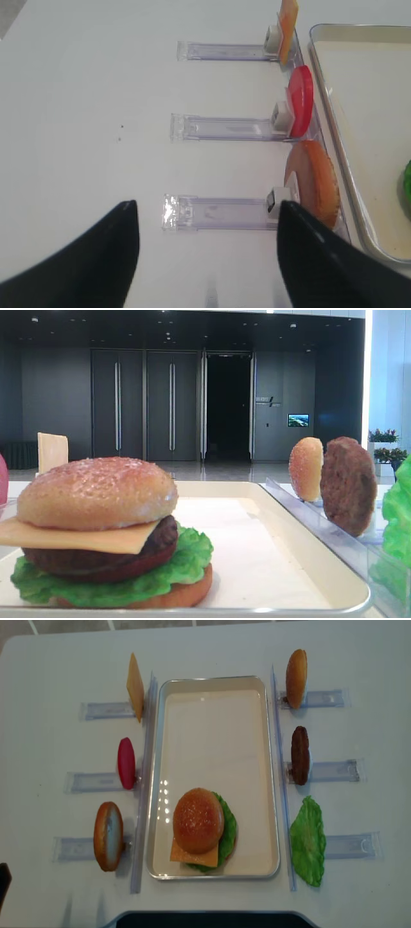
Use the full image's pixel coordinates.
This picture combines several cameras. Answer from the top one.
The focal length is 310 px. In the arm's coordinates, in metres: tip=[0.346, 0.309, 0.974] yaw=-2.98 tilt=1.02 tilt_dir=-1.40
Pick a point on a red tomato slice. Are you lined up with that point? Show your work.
Red tomato slice: pixel (301, 102)
Where the gripper would land if lowered straight down: (209, 300)
Offset right in the picture ≈ 0.093 m
Offset up in the picture ≈ 0.163 m
Picture right, in the arm's axes = (cos(yaw), sin(yaw)) = (cos(-2.98), sin(-2.98)) = (-0.987, -0.161)
Picture up, in the arm's axes = (-sin(yaw), cos(yaw)) = (0.161, -0.987)
Move = offset right × picture right + offset up × picture up = 0.093 × (-0.987, -0.161) + 0.163 × (0.161, -0.987) = (-0.066, -0.176) m
Goal = tip + move = (0.346, 0.309) + (-0.066, -0.176) = (0.280, 0.133) m
Length of the move = √((-0.066)² + (-0.176)²) = 0.188 m
Lined up (within 0.02 m)? 0.188 ≥ 0.02, so no
